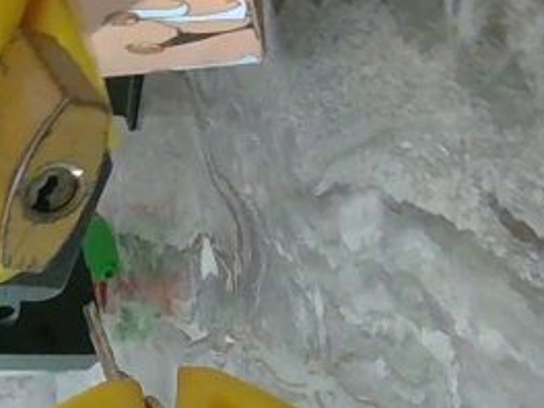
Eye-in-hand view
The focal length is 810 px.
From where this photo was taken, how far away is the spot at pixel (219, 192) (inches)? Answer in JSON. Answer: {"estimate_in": 12.9}
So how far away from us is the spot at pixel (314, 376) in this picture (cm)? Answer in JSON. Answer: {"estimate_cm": 25.5}
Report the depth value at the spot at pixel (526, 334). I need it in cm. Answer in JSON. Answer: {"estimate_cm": 16.7}
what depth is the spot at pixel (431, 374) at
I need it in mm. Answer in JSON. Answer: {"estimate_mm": 198}
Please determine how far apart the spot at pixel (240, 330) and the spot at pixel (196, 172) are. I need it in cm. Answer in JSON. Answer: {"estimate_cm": 7.8}
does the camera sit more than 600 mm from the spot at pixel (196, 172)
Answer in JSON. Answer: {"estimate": false}
